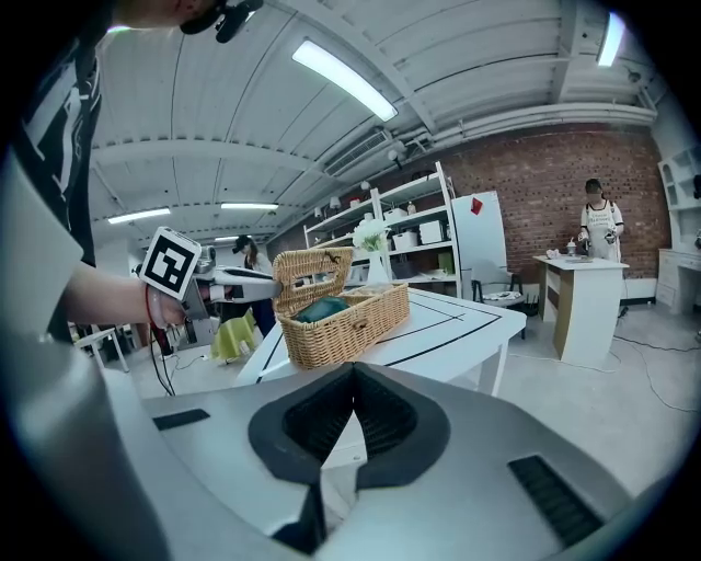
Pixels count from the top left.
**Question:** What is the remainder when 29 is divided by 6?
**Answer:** The remainder is 5, because 6 times 4 is 24.

**Question:** closer to camera: pixel (228, 224) or pixel (496, 375)? Tell me briefly.
**Answer:** It's pixel (496, 375).

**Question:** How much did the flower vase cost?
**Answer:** The photo can't tell me that.

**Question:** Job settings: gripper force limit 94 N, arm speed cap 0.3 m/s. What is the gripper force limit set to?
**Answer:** 94 N

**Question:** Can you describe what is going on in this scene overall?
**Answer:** A wide fisheye view shows a workshop-like room with a brick wall, ceiling lights and white furniture. A wicker basket with its lid raised sits on a white table, and a device with a square black-and-white marker is held at the lid. Other people are visible in the background.

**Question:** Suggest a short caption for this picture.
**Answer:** Opening a wicker basket in a workshop

